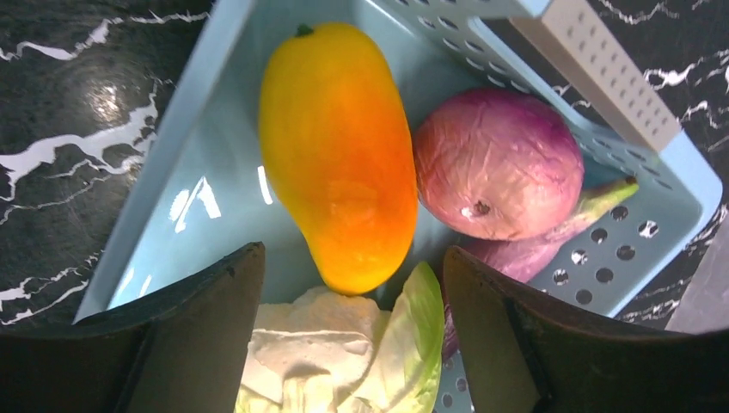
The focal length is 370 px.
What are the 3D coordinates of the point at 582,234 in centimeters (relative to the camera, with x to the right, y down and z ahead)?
(12.4, 1.3, 20.4)

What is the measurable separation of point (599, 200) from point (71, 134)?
0.769 ft

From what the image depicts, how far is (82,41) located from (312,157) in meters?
0.096

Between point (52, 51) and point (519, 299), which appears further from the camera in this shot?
point (52, 51)

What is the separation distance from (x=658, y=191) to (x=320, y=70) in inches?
6.65

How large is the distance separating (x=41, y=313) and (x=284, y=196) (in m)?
0.144

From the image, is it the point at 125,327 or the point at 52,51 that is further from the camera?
the point at 52,51

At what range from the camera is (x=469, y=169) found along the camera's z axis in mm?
156

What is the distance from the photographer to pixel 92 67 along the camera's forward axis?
139mm

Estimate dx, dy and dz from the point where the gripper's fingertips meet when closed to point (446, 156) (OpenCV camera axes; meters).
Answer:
(0.040, -0.041, 0.010)

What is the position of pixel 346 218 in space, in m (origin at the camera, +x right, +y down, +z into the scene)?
(-0.004, 0.003, 0.140)

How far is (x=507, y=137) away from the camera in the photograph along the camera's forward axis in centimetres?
14.9

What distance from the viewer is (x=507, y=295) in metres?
0.092

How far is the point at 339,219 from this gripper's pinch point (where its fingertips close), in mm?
18

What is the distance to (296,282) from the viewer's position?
21.5cm

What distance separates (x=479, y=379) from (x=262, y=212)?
12.6 cm

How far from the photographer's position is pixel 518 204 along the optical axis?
0.155 metres

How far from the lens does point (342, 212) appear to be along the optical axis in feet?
0.455

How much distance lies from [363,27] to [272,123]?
0.064 metres

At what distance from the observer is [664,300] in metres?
0.386

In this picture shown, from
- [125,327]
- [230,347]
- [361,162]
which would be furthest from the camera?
[361,162]

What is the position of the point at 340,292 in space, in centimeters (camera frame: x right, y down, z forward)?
(-0.8, 3.7, 16.8)

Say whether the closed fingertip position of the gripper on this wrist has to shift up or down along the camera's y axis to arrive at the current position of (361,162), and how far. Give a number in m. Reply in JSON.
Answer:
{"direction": "up", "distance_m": 0.035}

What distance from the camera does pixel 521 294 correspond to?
9.2 centimetres

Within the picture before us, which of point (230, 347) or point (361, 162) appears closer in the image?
point (230, 347)

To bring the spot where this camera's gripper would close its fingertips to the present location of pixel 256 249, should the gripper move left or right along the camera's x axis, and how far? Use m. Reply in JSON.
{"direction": "left", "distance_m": 0.036}

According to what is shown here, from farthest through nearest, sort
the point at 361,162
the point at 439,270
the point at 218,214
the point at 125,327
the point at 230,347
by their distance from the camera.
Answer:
1. the point at 439,270
2. the point at 218,214
3. the point at 361,162
4. the point at 230,347
5. the point at 125,327
